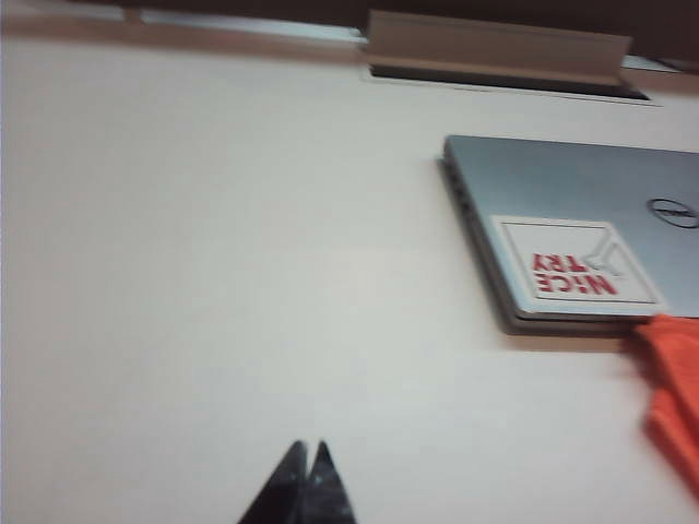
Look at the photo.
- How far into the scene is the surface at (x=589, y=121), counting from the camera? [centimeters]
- 58.6 cm
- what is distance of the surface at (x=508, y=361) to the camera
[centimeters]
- 27.8 cm
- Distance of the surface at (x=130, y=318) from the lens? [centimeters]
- 27.2 cm
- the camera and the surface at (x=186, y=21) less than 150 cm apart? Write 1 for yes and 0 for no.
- 1
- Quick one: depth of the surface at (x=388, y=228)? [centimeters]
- 36.8 cm
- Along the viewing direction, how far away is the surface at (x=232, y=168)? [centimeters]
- 41.1 cm
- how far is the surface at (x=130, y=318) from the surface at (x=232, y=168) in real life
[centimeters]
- 17.7 cm
